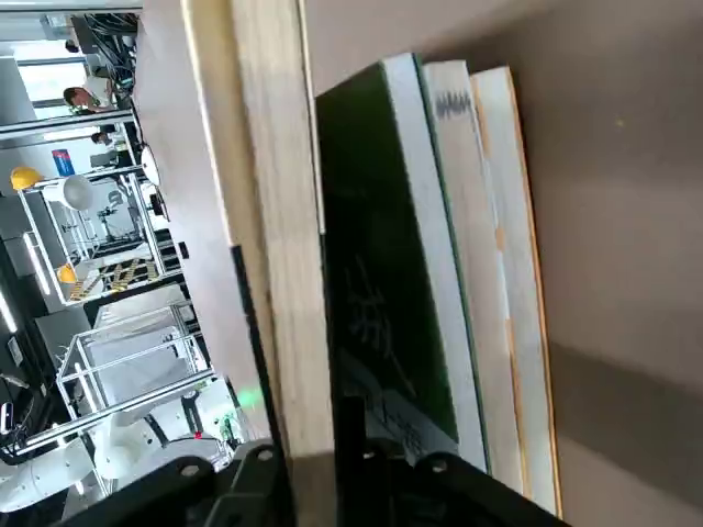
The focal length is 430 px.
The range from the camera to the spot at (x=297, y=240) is 8.1 cm.
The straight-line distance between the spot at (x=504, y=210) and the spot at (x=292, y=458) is 9.2 cm.
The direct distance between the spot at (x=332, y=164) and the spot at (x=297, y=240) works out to 8.1 cm.
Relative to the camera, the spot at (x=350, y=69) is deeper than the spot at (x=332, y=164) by 5.3 cm.
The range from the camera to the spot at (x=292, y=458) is 9.7 cm.
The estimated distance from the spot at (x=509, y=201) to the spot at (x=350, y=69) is 11.9 cm.
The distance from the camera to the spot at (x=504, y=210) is 13.0 cm.
